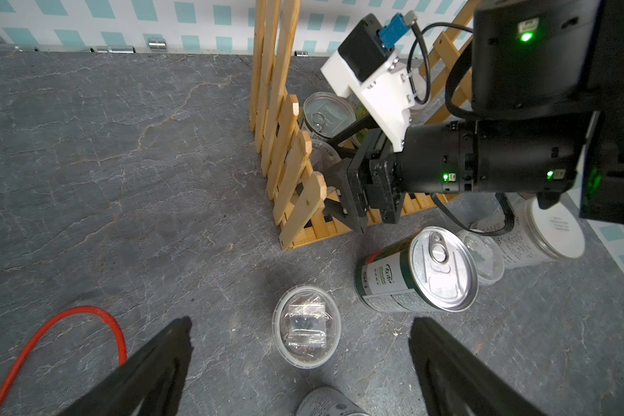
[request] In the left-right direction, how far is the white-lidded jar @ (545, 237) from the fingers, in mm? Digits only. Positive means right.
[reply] +318
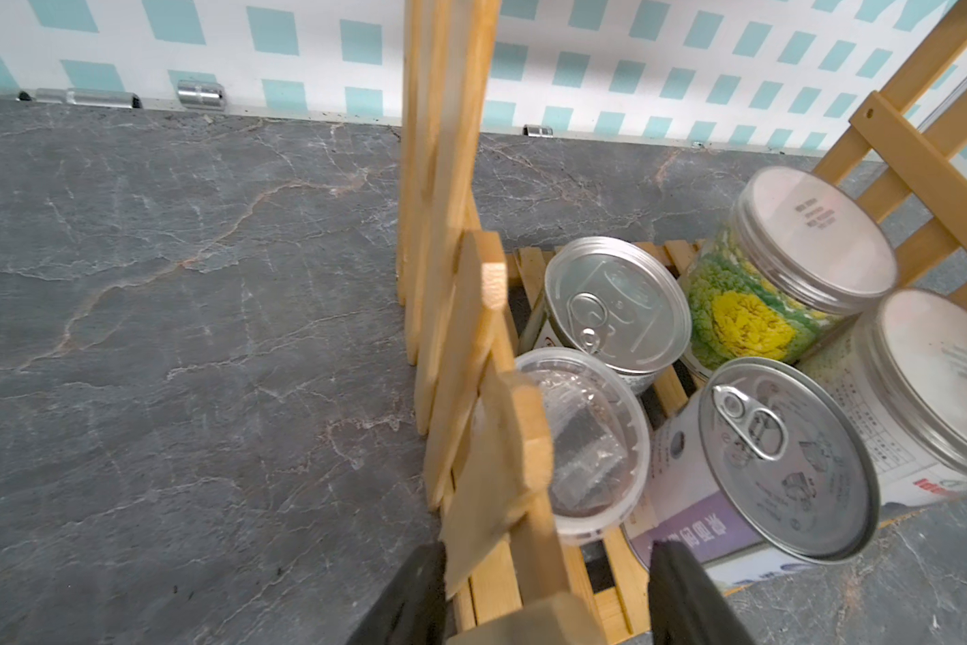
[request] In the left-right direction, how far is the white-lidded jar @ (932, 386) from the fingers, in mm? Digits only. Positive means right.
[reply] +161
